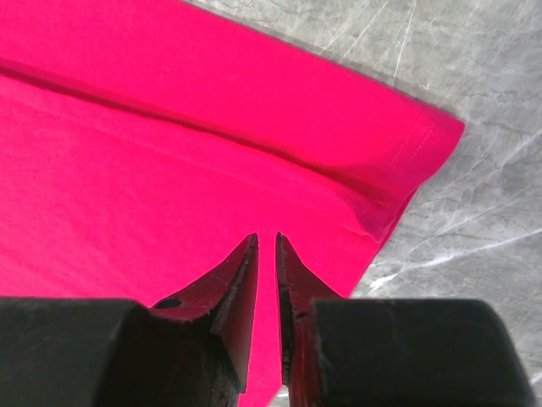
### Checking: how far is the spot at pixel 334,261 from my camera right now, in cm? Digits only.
23.2

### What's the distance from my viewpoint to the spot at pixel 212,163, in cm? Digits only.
21.1

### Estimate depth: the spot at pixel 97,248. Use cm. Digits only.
27.9

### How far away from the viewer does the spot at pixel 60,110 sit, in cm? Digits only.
21.8

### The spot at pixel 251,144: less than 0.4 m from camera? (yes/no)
Yes.

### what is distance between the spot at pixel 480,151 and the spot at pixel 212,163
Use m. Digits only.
0.154

